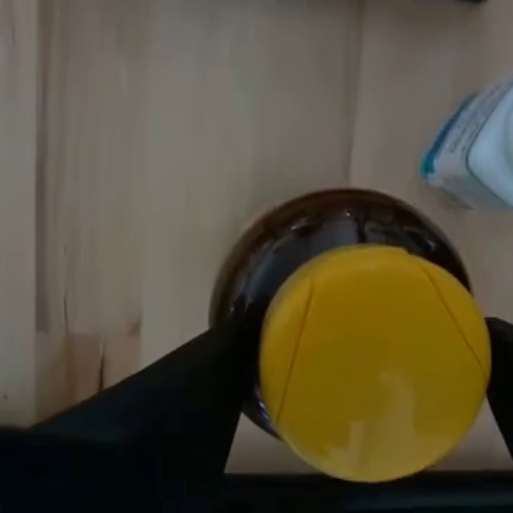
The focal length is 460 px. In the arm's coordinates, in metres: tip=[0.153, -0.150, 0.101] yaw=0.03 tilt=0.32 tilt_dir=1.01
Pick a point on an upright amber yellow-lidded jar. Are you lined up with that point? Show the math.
Upright amber yellow-lidded jar: pixel (374, 355)
Going straight down, the gripper lands at: (367, 341)
Offset right in the image ≈ -0.004 m
Offset up in the image ≈ 0.003 m
Image right, in the arm's axes = (cos(yaw), sin(yaw)) = (cos(0.03), sin(0.03)) = (1.000, 0.030)
Image up, in the arm's axes = (-sin(yaw), cos(yaw)) = (-0.030, 1.000)
Move = offset right × image right + offset up × image up = -0.004 × (1.000, 0.030) + 0.003 × (-0.030, 1.000) = (-0.004, 0.003) m
Target = tip + move = (0.153, -0.150) + (-0.004, 0.003) = (0.149, -0.147) m
Distance to move = √((-0.004)² + 0.003²) = 0.005 m
Lined up (within 0.02 m)? 0.005 < 0.02, so yes
